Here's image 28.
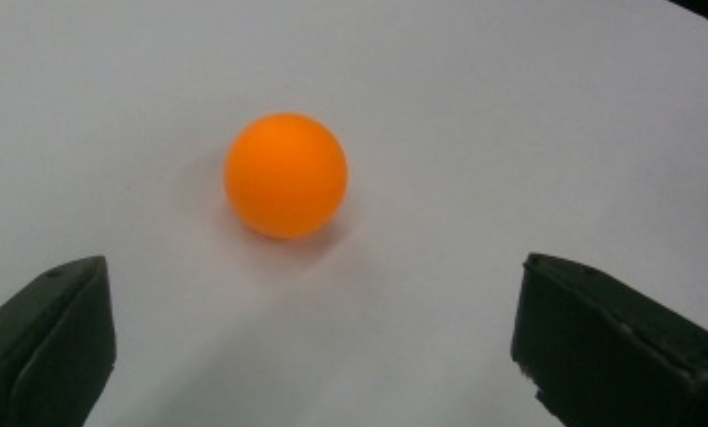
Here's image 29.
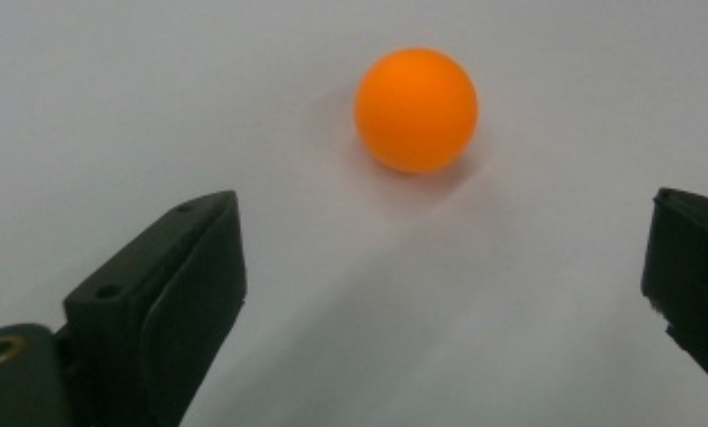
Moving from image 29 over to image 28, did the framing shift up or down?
up
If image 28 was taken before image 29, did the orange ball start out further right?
no
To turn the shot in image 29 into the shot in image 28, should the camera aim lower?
no
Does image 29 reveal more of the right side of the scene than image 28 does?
no
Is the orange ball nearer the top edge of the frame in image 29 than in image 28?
yes
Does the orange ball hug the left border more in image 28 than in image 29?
yes
